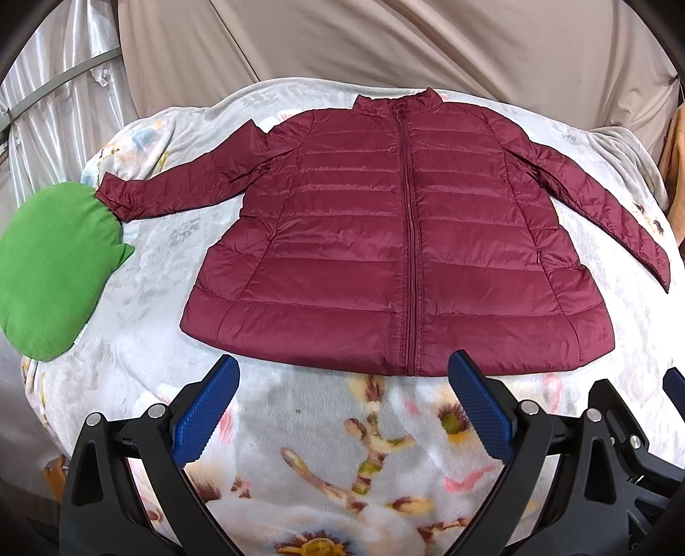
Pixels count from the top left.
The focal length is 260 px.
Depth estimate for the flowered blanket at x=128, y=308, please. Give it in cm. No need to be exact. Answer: The camera is 31 cm from the flowered blanket at x=128, y=308.
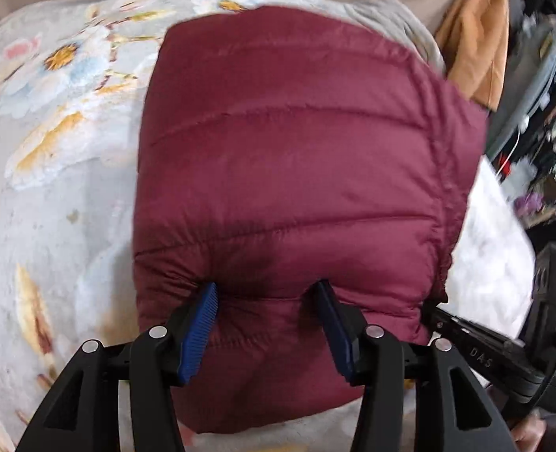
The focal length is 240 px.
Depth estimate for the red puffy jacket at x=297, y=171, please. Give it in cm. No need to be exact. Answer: The camera is 11 cm from the red puffy jacket at x=297, y=171.
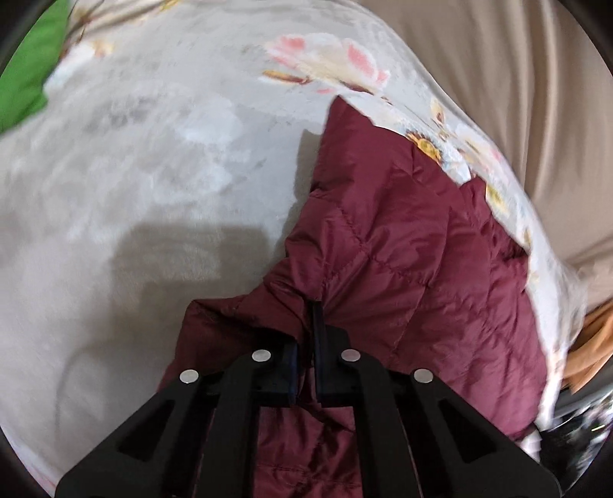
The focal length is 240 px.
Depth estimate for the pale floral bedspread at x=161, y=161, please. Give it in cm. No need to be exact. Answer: The camera is 13 cm from the pale floral bedspread at x=161, y=161.
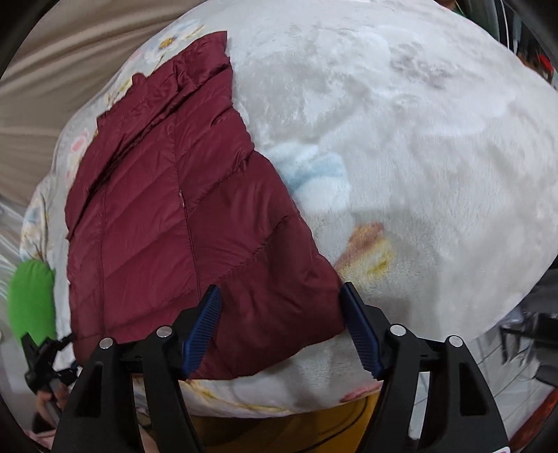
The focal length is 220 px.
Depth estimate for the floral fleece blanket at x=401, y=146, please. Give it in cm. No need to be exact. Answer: The camera is 13 cm from the floral fleece blanket at x=401, y=146.
